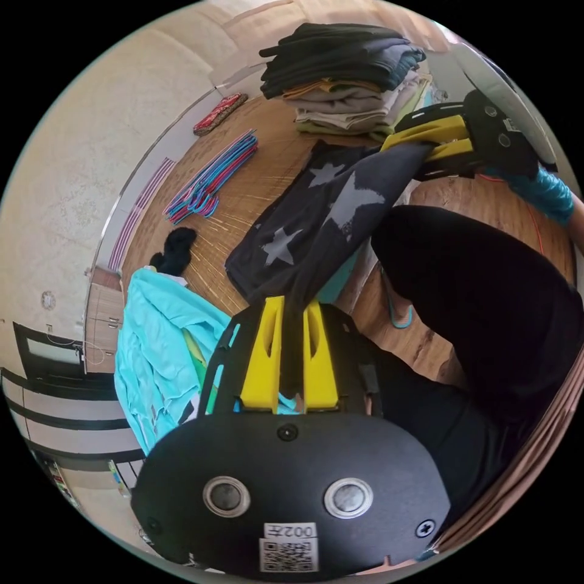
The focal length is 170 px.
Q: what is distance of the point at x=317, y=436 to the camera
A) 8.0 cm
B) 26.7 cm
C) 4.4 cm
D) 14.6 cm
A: C) 4.4 cm
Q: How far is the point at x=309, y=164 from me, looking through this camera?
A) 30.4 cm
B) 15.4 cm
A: A) 30.4 cm
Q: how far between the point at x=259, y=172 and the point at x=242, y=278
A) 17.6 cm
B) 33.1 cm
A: B) 33.1 cm
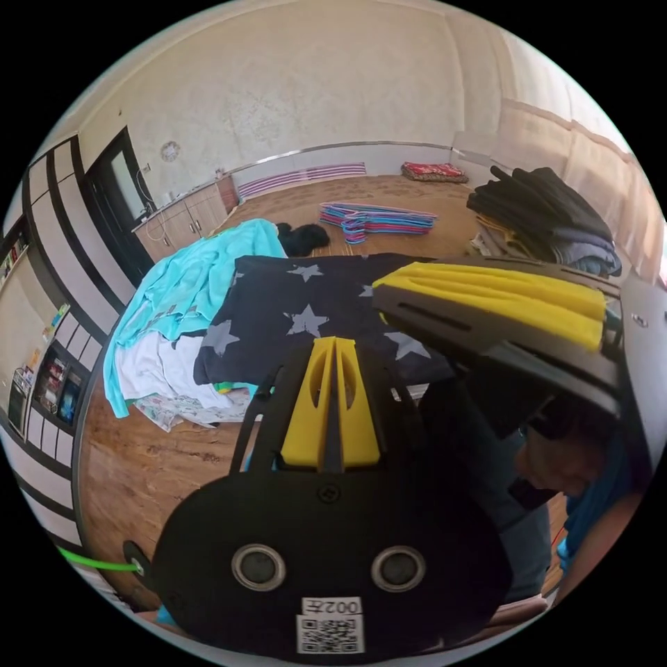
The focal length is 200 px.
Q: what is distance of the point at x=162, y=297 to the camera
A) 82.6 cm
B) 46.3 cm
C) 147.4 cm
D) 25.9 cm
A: B) 46.3 cm
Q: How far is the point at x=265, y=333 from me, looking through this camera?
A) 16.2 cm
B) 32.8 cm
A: B) 32.8 cm
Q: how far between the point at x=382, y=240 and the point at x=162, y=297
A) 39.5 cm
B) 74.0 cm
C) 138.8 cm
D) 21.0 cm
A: B) 74.0 cm
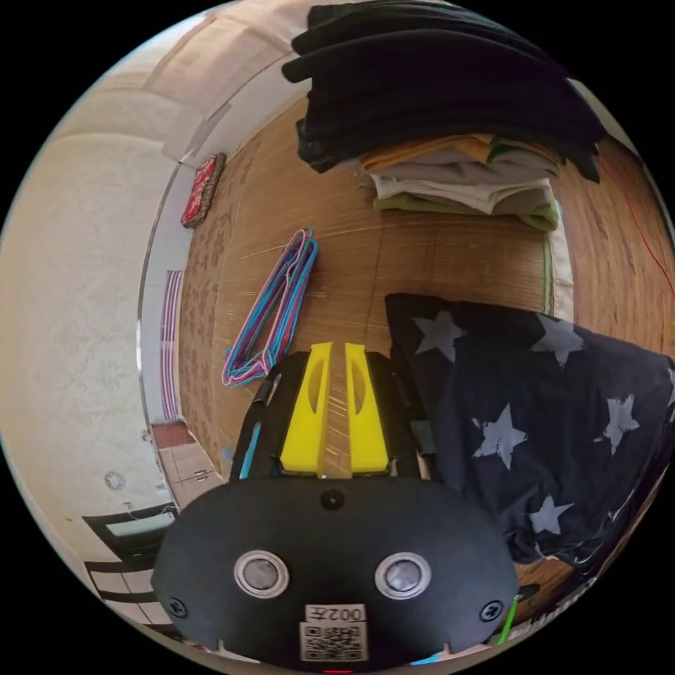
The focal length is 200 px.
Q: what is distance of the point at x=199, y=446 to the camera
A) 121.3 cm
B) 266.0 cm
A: A) 121.3 cm
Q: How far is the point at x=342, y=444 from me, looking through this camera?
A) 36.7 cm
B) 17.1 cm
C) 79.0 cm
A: A) 36.7 cm
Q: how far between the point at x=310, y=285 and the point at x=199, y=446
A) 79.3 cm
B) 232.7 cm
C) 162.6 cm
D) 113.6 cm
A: C) 162.6 cm
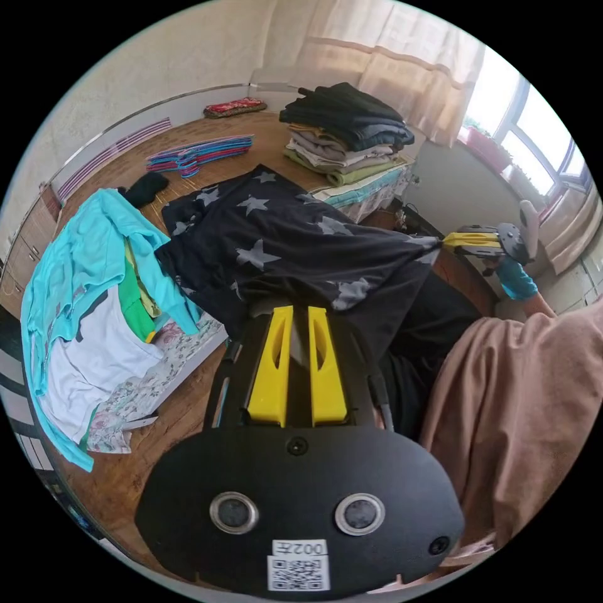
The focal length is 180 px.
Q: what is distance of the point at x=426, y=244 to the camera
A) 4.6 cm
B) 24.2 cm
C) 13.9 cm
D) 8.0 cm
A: B) 24.2 cm
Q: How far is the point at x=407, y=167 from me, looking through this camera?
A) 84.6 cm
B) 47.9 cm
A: A) 84.6 cm
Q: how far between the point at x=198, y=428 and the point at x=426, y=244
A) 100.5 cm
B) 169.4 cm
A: A) 100.5 cm
